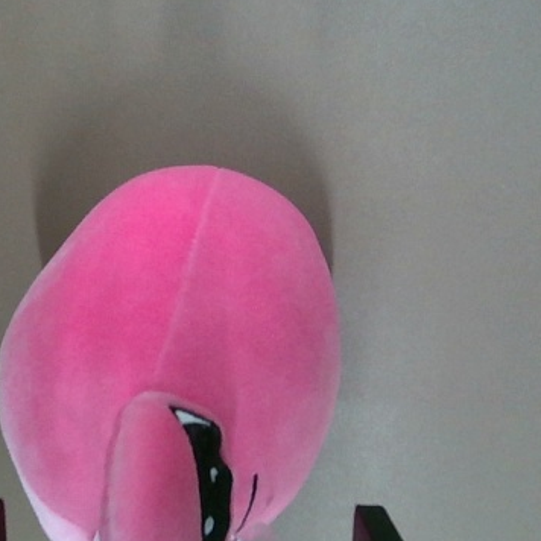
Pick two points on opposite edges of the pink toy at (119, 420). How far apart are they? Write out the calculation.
True size ≈ 11.5 cm
Edge pixels: (0, 420), (329, 420)
Size in pixels = 329 - 0 = 329 px
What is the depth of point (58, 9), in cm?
25.0
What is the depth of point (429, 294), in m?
0.27
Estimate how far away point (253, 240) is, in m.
0.19
